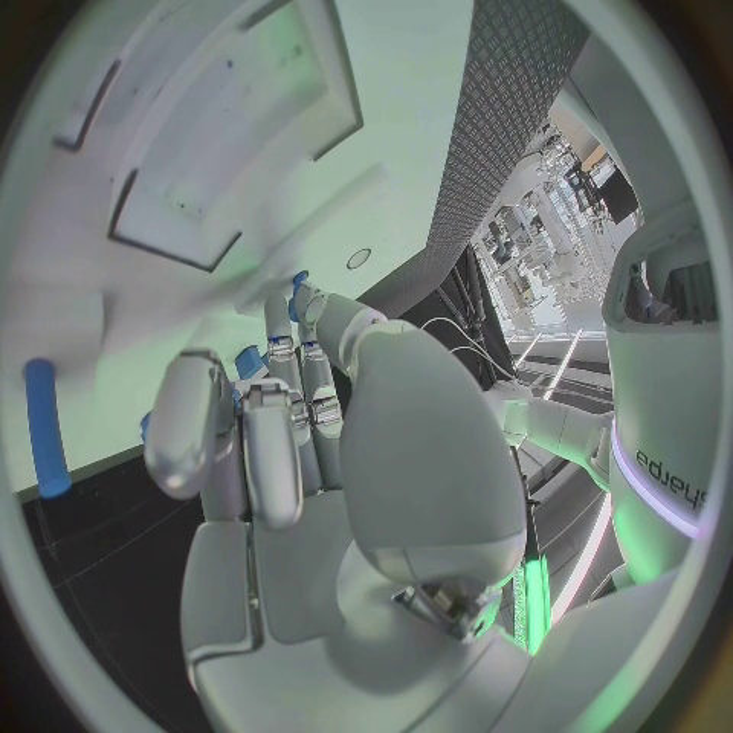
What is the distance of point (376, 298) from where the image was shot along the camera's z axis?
331mm

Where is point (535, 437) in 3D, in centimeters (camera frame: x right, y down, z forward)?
(41.1, 13.4, 36.6)

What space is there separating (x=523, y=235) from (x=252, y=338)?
12.403 feet

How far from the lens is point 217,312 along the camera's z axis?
10.7 centimetres

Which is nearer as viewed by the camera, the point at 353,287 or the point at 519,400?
the point at 353,287

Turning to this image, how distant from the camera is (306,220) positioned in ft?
0.299

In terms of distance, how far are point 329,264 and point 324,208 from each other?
0.050 metres

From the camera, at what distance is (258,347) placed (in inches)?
7.08

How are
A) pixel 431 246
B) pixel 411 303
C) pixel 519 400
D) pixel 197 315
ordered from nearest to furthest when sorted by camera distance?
1. pixel 197 315
2. pixel 431 246
3. pixel 519 400
4. pixel 411 303

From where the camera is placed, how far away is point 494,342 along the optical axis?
4.476 feet

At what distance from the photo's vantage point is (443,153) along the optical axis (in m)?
0.100

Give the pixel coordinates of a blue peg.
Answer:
[48, 429]

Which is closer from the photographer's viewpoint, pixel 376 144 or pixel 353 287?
pixel 376 144

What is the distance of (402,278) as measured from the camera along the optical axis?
12.41 inches

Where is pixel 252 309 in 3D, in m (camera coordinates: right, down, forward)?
(-0.074, -0.031, 0.130)

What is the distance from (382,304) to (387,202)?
0.920 feet

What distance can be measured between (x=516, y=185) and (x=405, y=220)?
8.301 feet

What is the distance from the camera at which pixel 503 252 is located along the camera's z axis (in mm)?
2767
